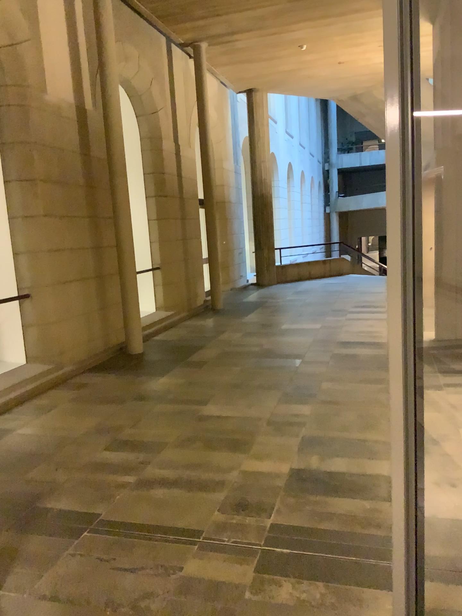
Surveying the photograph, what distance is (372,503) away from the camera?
2713 mm

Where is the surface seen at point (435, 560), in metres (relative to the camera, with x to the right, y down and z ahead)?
(0.91, 1.15, 2.27)

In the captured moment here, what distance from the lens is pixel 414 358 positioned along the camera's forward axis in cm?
152

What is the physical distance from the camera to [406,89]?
128 centimetres

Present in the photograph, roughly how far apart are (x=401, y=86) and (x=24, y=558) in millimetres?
2505

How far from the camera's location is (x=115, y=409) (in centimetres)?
439

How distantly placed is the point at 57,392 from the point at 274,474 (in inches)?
104

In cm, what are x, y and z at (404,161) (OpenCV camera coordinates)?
(45, -36, 132)

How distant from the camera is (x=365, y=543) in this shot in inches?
93.6

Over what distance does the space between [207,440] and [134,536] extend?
116 centimetres

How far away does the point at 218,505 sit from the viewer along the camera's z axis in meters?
2.77

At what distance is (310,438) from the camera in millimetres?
3572

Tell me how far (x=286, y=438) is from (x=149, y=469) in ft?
3.21

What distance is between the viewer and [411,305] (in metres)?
1.48

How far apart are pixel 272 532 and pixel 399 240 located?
5.66 ft

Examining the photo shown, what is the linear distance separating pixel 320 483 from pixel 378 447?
59cm

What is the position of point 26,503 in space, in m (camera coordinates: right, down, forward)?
(-1.16, 1.15, 2.92)

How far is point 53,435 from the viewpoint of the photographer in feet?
12.8
